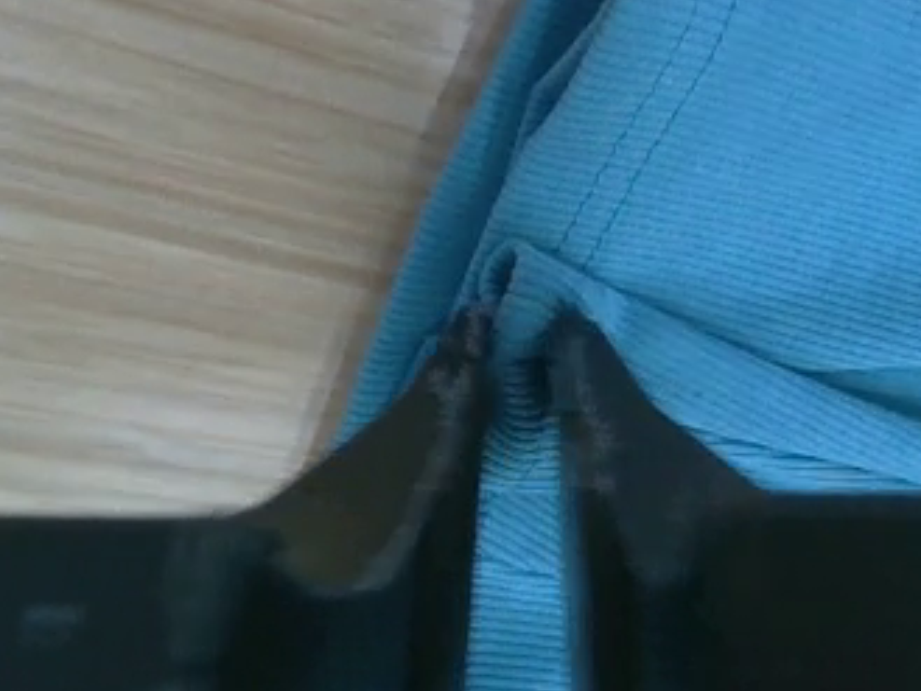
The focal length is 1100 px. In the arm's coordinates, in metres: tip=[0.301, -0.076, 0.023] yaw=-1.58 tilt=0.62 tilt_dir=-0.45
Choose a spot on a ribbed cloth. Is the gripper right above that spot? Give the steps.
Ribbed cloth: pixel (894, 241)
Where the gripper would land: (526, 339)
Offset right in the image ~ 0.061 m
Offset up in the image ~ 0.006 m
Image right, in the arm's axes = (cos(yaw), sin(yaw)) = (cos(-1.58), sin(-1.58)) = (-0.009, -1.000)
Image up, in the arm's axes = (-sin(yaw), cos(yaw)) = (1.000, -0.009)
Move = offset right * image right + offset up * image up = 0.061 * (-0.009, -1.000) + 0.006 * (1.000, -0.009) = (0.005, -0.061) m
Goal = tip + move = (0.301, -0.076) + (0.005, -0.061) = (0.306, -0.137) m
Distance to move = sqrt(0.005**2 + (-0.061)**2) = 0.061 m
Lined up (within 0.02 m)? 0.061 >= 0.02, so no
